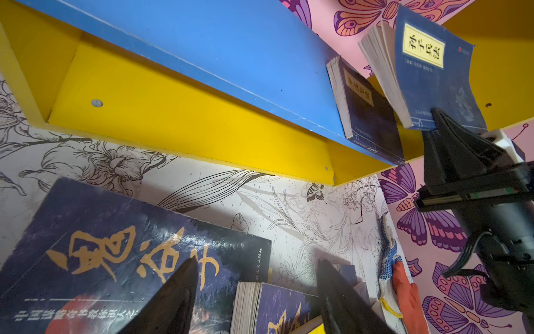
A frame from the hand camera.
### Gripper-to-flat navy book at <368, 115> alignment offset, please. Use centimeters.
18.4 cm right, then 1.7 cm up

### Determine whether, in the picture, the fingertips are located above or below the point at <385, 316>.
Above

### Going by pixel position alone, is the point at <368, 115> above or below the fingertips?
Above

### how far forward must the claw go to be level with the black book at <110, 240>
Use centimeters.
Around 4.1 cm

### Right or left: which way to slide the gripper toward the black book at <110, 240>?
Left

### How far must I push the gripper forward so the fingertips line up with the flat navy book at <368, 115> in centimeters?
Around 23.5 cm

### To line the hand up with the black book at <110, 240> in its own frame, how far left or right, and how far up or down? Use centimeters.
10.8 cm left, then 2.4 cm down

